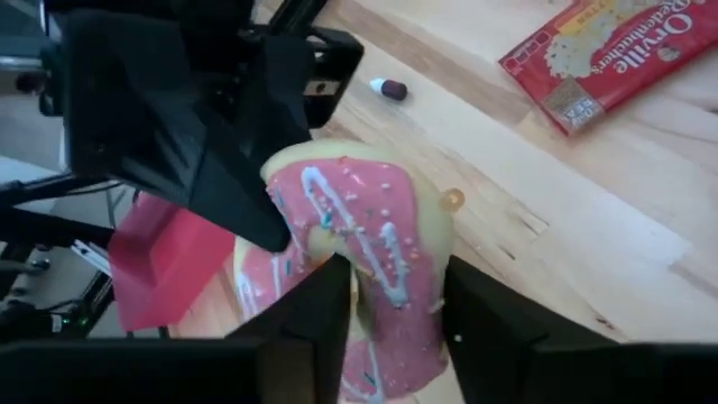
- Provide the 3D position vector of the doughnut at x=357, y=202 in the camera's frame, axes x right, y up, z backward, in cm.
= (-0.1, 0.0, -9.2)
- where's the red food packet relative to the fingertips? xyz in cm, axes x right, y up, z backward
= (18.2, 14.1, -16.9)
